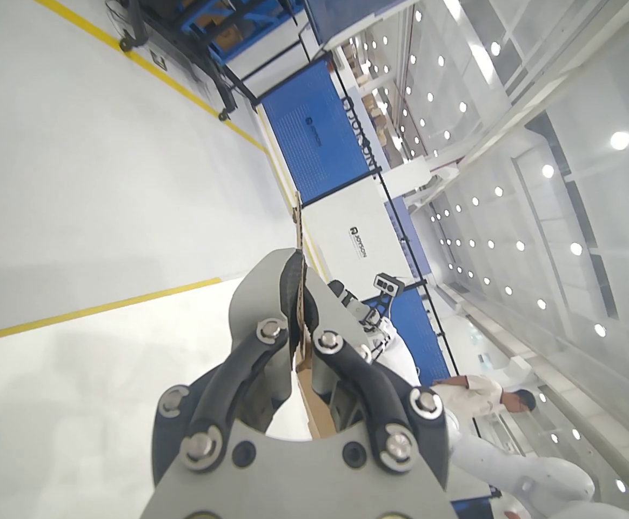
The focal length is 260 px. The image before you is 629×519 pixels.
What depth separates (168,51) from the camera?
189.0 cm

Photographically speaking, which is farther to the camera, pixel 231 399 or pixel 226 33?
pixel 226 33

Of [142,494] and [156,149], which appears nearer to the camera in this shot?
[142,494]

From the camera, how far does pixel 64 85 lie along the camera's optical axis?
97.1cm

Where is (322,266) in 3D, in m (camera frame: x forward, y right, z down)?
(3.371, 0.106, 0.089)

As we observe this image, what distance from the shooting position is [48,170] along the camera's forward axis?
32.09 inches

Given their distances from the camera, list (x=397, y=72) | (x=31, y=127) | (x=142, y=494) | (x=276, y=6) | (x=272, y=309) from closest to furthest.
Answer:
(x=272, y=309), (x=142, y=494), (x=31, y=127), (x=276, y=6), (x=397, y=72)

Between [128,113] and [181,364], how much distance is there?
150.9cm

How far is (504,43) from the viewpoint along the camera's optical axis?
3.322 meters

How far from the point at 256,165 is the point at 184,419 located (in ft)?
9.547

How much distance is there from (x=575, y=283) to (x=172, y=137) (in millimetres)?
5672

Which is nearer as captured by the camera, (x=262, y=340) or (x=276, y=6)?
(x=262, y=340)

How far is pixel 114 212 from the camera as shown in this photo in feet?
3.307

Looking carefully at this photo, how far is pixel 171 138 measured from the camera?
1.547 m

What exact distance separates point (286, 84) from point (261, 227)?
2.193m

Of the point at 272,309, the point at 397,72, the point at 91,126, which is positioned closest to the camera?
the point at 272,309

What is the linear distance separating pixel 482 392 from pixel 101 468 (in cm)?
320.3

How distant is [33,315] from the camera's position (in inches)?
25.14

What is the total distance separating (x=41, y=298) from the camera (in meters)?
0.675

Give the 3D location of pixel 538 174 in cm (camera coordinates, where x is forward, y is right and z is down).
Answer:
(389.7, 336.6, -128.2)

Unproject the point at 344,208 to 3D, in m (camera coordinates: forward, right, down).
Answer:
(3.240, 0.367, -0.619)

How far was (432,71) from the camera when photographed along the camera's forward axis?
4592mm

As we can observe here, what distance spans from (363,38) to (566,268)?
4955mm
